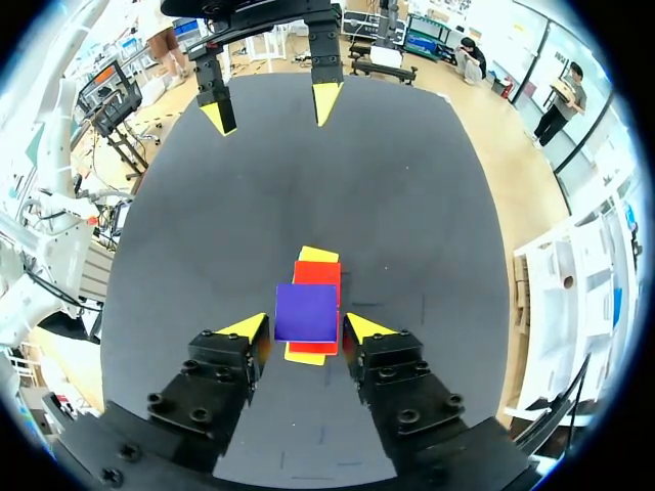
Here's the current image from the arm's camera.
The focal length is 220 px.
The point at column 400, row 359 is 182 mm above the table.
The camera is 257 mm above the table.
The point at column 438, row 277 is 0 mm above the table.
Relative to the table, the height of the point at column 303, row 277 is 117 mm.
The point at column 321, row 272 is 118 mm above the table.
